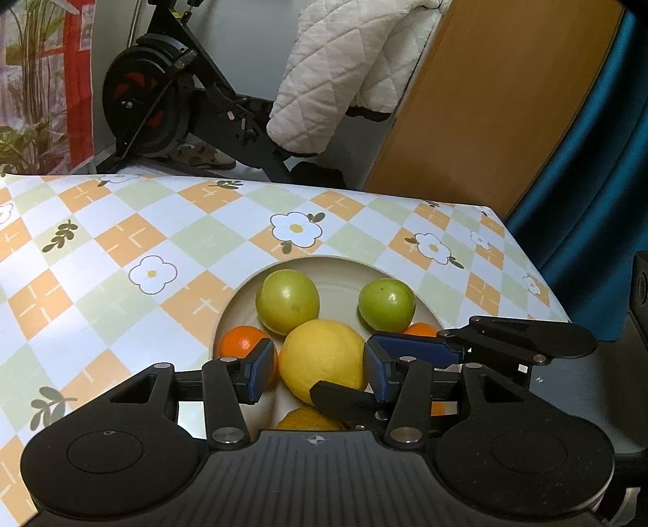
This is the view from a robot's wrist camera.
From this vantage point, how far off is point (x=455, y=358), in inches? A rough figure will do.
about 6in
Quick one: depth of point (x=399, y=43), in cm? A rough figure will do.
about 53cm
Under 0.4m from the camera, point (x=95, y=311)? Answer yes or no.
yes
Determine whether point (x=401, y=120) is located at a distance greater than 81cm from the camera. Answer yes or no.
no
